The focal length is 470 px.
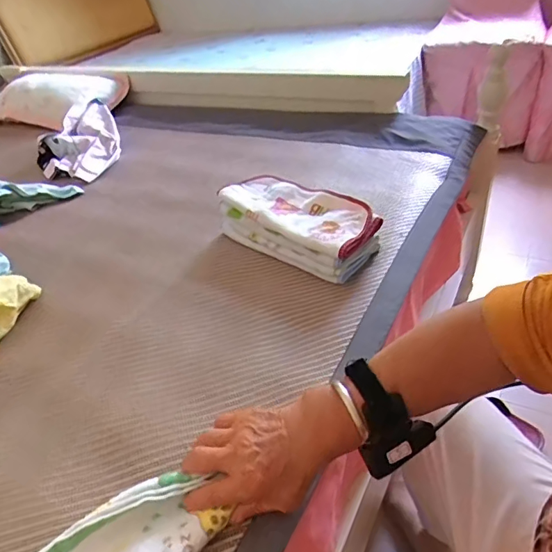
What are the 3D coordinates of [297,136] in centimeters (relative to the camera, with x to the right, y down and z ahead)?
(5.2, -32.8, 111.1)

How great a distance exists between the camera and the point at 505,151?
1.96m

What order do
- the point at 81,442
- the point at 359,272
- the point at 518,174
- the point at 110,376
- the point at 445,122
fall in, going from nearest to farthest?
the point at 81,442 < the point at 110,376 < the point at 359,272 < the point at 445,122 < the point at 518,174

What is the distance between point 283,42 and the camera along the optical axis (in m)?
2.23

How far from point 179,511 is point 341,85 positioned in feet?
3.19

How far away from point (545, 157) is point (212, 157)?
62.36 inches

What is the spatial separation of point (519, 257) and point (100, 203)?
1.40 metres

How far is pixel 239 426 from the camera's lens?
43.9 centimetres

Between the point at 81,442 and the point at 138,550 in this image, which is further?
the point at 81,442

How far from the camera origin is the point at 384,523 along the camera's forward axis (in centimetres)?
90.2

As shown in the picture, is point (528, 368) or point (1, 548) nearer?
point (528, 368)

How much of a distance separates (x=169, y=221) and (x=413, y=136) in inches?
21.41

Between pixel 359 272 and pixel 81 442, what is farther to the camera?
pixel 359 272

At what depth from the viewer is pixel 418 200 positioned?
0.84 metres

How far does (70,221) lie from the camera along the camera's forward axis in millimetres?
932

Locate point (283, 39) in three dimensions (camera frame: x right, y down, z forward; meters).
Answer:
(0.034, -1.110, 2.220)

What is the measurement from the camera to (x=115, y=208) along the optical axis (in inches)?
37.54

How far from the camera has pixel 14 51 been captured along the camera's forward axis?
2106mm

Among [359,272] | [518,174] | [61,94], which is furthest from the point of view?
[518,174]

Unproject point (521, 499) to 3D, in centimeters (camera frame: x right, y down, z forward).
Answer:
(26.1, 23.7, 50.0)

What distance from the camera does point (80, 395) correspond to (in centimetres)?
56.6

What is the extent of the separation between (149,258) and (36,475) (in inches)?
14.68

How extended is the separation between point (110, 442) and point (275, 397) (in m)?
0.19
